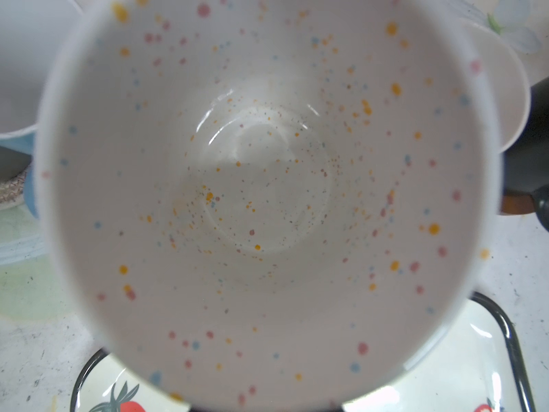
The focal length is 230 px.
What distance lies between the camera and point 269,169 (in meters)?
0.124

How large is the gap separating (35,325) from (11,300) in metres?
0.030

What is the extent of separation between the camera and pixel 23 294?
196 mm

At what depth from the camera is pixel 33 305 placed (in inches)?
7.71

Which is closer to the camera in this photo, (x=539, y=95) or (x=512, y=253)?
(x=539, y=95)

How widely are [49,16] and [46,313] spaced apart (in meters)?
0.213

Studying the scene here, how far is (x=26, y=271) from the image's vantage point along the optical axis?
0.652 feet

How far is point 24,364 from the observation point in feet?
0.624

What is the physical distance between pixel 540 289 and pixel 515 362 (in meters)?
0.071

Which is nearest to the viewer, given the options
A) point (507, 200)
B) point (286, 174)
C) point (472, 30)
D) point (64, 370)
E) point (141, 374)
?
point (141, 374)

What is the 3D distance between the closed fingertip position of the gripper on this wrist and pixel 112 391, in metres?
0.181

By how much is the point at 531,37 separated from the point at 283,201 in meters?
0.354

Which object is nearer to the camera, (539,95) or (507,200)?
(539,95)

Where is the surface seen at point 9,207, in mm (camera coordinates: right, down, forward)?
(-245, 2, 204)

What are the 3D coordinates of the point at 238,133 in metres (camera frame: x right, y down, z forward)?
(-0.020, -0.036, 0.122)

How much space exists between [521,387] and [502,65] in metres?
0.231

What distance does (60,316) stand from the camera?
0.644 ft

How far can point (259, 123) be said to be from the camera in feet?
0.401

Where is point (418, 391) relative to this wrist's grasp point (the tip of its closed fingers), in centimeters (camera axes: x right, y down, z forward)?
(12.4, 9.7, 10.7)

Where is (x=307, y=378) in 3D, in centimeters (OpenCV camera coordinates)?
(0.7, 3.6, 5.3)

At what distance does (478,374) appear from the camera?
0.206 m

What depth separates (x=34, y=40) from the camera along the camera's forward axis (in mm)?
132

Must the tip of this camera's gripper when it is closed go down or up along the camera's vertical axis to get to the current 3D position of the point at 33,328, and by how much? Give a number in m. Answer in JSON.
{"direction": "down", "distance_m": 0.050}

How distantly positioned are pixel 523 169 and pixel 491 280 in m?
0.097

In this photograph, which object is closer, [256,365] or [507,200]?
[256,365]

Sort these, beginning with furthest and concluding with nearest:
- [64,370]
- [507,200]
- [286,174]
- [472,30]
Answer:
[507,200] > [64,370] > [472,30] > [286,174]

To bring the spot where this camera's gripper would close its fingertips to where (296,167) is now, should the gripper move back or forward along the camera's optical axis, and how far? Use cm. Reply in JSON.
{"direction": "forward", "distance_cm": 2.8}
